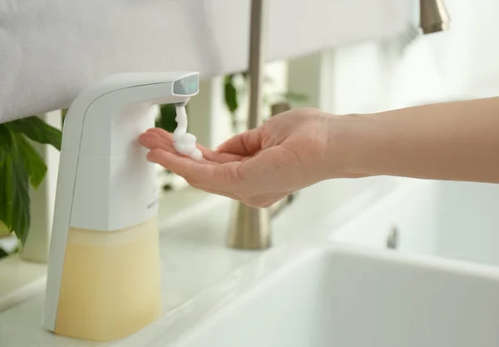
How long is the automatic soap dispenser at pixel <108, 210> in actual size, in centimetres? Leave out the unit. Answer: 19.0
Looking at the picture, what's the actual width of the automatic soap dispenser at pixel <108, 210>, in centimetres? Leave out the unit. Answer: 7.2
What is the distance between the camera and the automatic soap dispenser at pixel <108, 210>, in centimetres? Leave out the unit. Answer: 77.9
